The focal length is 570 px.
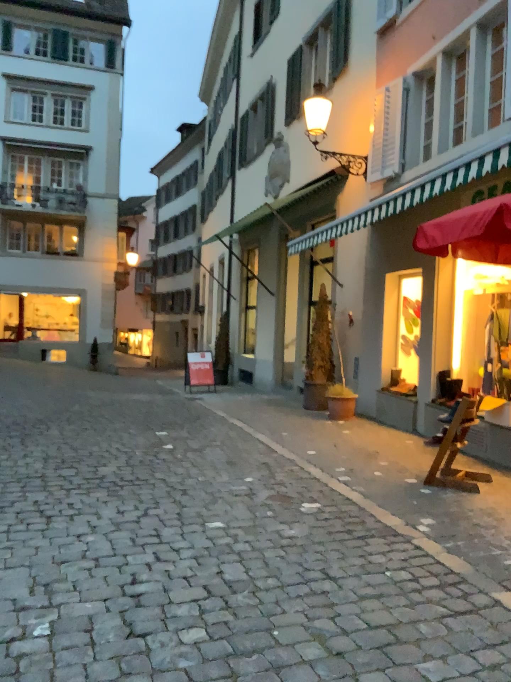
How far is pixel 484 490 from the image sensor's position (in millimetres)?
4594

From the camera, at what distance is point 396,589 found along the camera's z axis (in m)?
2.90

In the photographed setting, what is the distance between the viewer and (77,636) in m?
2.35

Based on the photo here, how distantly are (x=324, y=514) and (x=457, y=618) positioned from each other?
1.45 meters

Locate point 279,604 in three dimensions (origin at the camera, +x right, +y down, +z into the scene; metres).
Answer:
(0.12, 1.28, 2.68)

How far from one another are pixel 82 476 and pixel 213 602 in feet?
7.56

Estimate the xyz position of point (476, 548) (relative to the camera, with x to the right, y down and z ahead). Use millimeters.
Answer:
(1363, 1320, 3477)

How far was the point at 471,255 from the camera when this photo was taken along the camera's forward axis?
330cm

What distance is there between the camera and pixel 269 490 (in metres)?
4.54

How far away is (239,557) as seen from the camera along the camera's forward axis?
3.21 meters

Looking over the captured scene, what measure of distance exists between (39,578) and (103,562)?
342mm

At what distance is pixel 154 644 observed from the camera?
7.60 feet

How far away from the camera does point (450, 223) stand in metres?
3.07

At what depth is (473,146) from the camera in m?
4.10

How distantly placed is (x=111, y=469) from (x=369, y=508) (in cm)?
223

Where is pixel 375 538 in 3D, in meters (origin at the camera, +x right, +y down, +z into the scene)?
(0.77, 1.30, 3.60)
